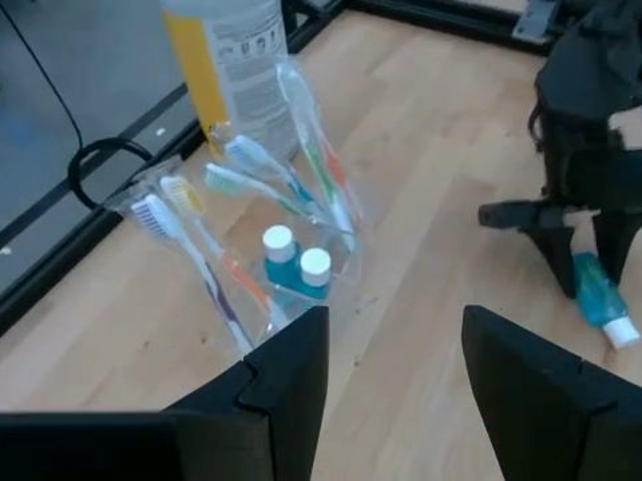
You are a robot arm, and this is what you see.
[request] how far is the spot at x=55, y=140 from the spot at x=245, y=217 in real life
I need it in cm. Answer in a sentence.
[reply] The actual distance between the spot at x=245, y=217 and the spot at x=55, y=140 is close to 183.7 centimetres.
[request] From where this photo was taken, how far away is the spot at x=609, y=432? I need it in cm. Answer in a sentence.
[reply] From the lens, the spot at x=609, y=432 is about 5.1 centimetres away.
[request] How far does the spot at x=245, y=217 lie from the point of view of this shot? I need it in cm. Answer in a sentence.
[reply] In this image, the depth of the spot at x=245, y=217 is roughly 47.4 centimetres.
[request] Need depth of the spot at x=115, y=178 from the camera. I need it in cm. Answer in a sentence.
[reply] The distance from the camera to the spot at x=115, y=178 is 166.9 centimetres.
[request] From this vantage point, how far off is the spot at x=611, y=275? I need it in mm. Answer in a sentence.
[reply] The camera sees the spot at x=611, y=275 at a depth of 376 millimetres.
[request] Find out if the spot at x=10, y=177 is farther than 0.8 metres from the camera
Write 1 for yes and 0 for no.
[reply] 1
